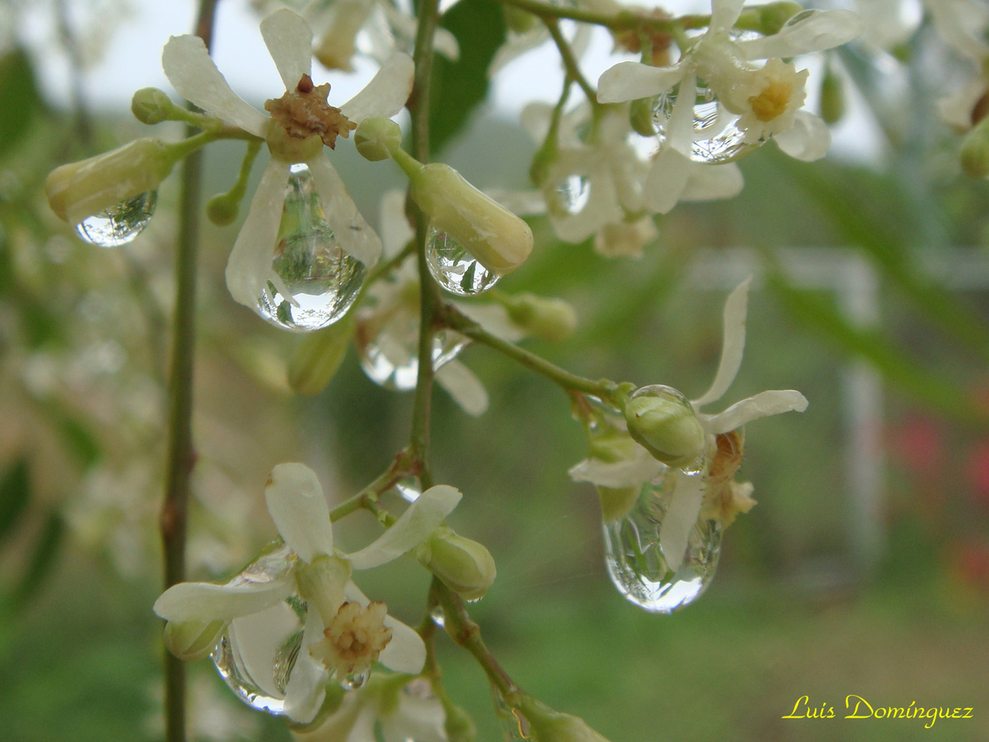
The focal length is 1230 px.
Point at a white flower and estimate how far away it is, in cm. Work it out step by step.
Location: (289, 140)
Opposite edges: (274, 14), (281, 286)
Size in pixels = √((281 - 274)² + (286 - 14)²) = 272 px
Actual size ≈ 1.1 cm
Depth = focal length · actual size / size in pixels = 1230 · 1.1 / 272 = 5.0 cm
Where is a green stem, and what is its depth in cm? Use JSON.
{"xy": [529, 358], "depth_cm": 5.3}
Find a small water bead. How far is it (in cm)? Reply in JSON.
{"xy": [309, 264], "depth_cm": 4.7}
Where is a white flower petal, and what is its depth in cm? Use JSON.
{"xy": [258, 237], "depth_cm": 4.8}
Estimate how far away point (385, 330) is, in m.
0.060
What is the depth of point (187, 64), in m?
0.046
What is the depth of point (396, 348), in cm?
5.9
